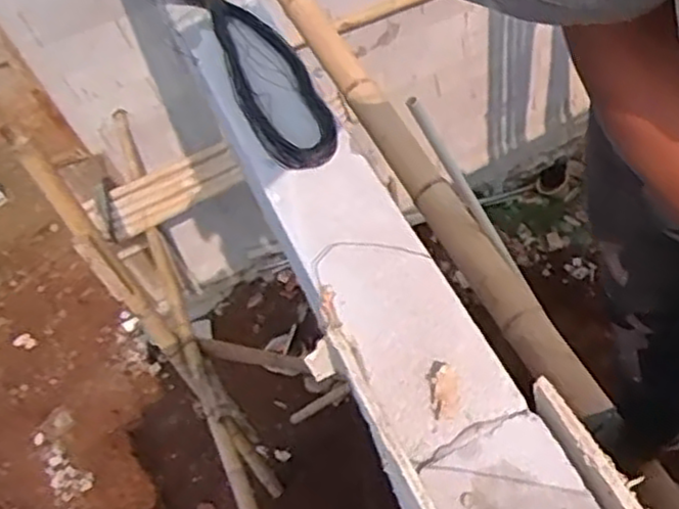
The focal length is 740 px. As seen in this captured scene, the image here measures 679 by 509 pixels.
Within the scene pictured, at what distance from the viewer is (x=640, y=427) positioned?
1.101 meters

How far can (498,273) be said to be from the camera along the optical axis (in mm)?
1484

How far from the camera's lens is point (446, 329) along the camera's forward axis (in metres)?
0.589

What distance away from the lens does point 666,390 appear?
109.6 centimetres

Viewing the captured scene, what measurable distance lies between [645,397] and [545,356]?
0.277 metres

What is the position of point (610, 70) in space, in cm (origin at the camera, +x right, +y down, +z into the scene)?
(14.4, -9.8, 36.9)

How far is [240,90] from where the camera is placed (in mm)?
802

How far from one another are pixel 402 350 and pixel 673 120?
0.948ft

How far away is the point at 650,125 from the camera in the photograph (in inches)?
14.95

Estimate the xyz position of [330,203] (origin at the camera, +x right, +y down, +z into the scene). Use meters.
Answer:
(-0.003, -0.049, 0.708)

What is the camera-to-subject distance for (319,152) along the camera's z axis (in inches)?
28.48

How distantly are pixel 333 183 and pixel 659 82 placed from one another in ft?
1.279

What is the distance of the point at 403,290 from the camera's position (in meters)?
0.623

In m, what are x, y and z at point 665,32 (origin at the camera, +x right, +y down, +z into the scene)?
(0.175, -0.120, 0.368)

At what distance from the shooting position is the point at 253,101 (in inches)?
31.16
